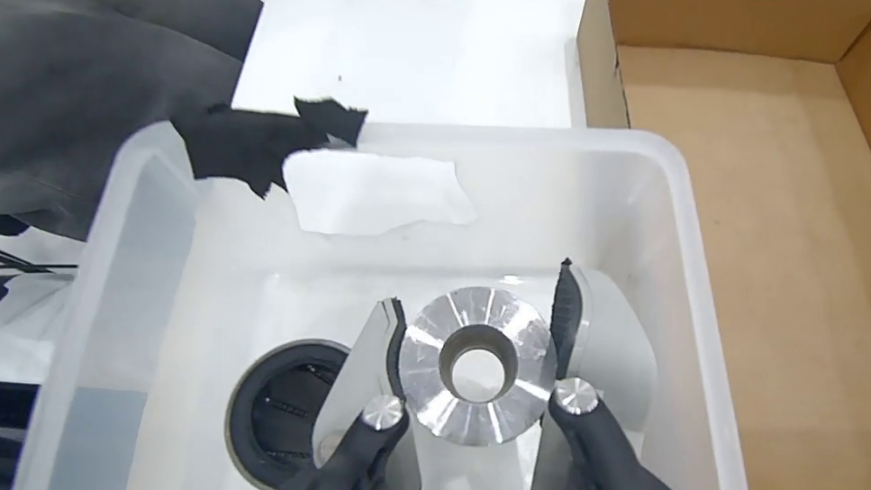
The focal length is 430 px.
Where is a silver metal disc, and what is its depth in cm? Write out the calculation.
Position in the image: (476, 317)
Edge pixels: (477, 286), (477, 445)
Size in pixels = 445 - 286 = 159 px
True size ≈ 4.1 cm
Distance = focal length * true size / size in pixels = 430 * 4.1 / 159 = 11.1 cm
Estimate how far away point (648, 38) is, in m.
0.30
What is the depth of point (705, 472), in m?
0.12
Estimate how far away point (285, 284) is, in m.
0.23
